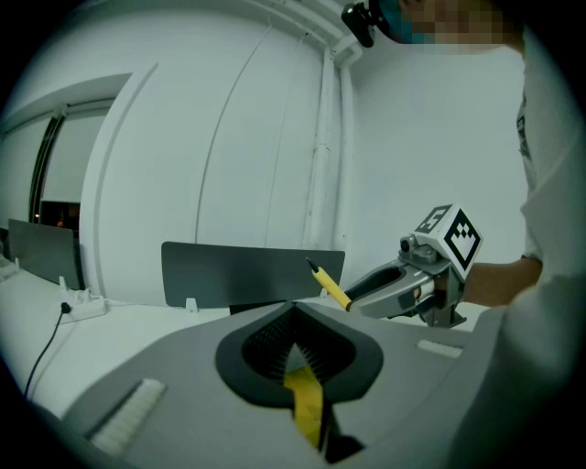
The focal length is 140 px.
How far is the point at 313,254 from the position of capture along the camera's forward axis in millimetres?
618

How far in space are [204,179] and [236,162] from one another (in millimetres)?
156

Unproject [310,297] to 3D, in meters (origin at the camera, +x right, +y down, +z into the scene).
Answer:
(0.087, 0.316, 0.652)

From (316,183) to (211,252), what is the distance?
21.46 inches

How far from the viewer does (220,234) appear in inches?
21.28

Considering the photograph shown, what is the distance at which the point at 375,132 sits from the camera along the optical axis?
81.8cm

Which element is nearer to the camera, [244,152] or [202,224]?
[202,224]

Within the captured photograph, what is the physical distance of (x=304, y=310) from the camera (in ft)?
0.294

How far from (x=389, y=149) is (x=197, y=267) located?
123.5 cm

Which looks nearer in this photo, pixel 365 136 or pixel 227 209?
pixel 227 209

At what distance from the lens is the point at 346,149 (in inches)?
30.22

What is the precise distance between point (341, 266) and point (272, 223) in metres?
0.437

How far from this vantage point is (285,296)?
22.79 inches

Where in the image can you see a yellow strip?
(307, 404)

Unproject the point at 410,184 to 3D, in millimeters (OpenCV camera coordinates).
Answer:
(684, -290, 641)

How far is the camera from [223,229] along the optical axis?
0.546m

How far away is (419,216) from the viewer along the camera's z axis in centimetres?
59.9
